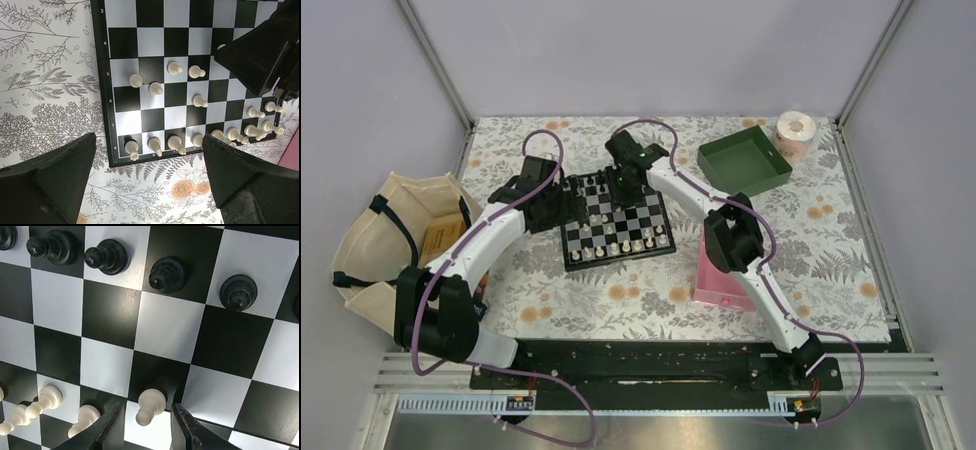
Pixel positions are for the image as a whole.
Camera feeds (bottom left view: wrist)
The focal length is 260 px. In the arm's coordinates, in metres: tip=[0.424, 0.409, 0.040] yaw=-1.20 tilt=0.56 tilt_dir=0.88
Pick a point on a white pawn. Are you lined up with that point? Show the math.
White pawn: at (149, 403)
Going straight down, the gripper lands at: (145, 411)
Error right in the image ≈ 0.003 m
Error up in the image ≈ 0.006 m
Image right, in the arm's axes = (cos(yaw), sin(yaw)) = (cos(-1.20), sin(-1.20)) = (0.362, -0.932)
Image up, in the arm's axes = (-sin(yaw), cos(yaw)) = (0.932, 0.362)
Move = error right * image right + error up * image up = 0.003 * (0.362, -0.932) + 0.006 * (0.932, 0.362) = (0.007, -0.001) m
Goal = tip + move = (0.424, 0.409) + (0.007, -0.001) = (0.431, 0.408) m
Length of the move = sqrt(0.007^2 + (-0.001)^2) = 0.007 m
Lined up (within 0.02 m)? 0.007 < 0.02, so yes
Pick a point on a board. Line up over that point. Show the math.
Board: at (106, 367)
Going straight down, the gripper lands at: (145, 411)
Error right in the image ≈ -0.026 m
Error up in the image ≈ 0.021 m
Image right, in the arm's axes = (cos(yaw), sin(yaw)) = (cos(-1.20), sin(-1.20)) = (0.362, -0.932)
Image up, in the arm's axes = (-sin(yaw), cos(yaw)) = (0.932, 0.362)
Move = error right * image right + error up * image up = -0.026 * (0.362, -0.932) + 0.021 * (0.932, 0.362) = (0.010, 0.032) m
Goal = tip + move = (0.424, 0.409) + (0.010, 0.032) = (0.434, 0.441) m
Length of the move = sqrt(0.010^2 + 0.032^2) = 0.034 m
Lined up before moving (within 0.02 m)? 0.034 >= 0.02, so no
